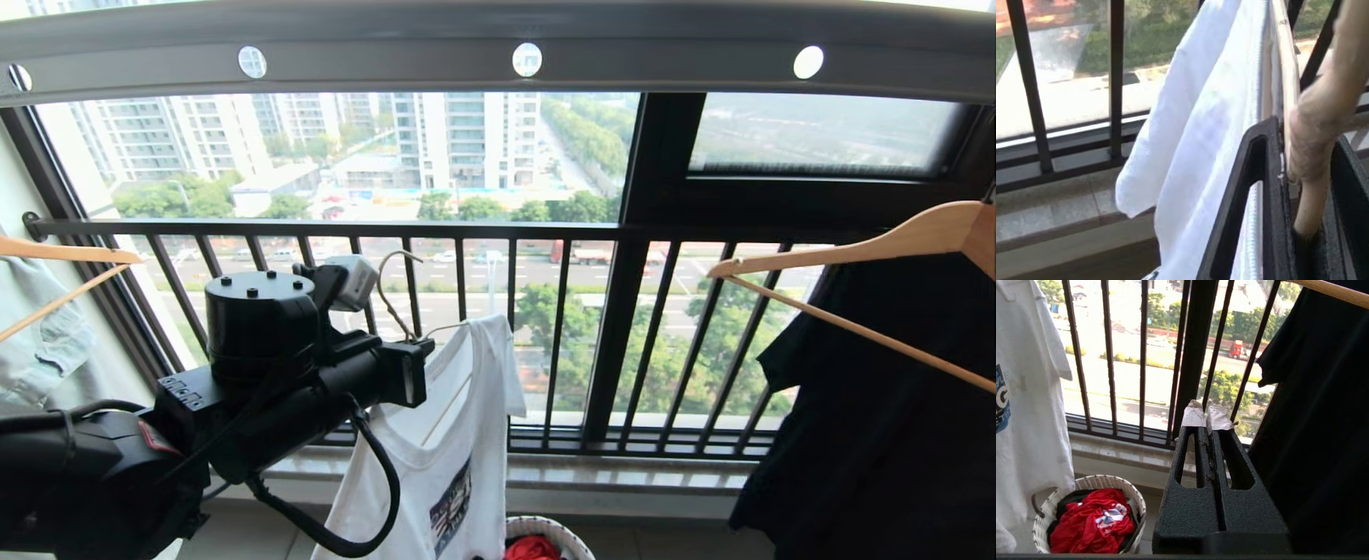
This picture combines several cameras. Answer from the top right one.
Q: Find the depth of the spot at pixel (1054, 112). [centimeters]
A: The spot at pixel (1054, 112) sits about 80.8 cm away.
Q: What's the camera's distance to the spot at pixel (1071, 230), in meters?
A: Somewhere near 0.880 m.
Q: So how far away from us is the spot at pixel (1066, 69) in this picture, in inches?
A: About 29.3 in.
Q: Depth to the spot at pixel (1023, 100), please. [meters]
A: Roughly 0.769 m.
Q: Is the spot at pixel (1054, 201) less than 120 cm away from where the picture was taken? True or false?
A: true
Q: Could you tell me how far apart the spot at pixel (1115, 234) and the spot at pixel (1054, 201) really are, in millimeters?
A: Estimated: 126 mm.
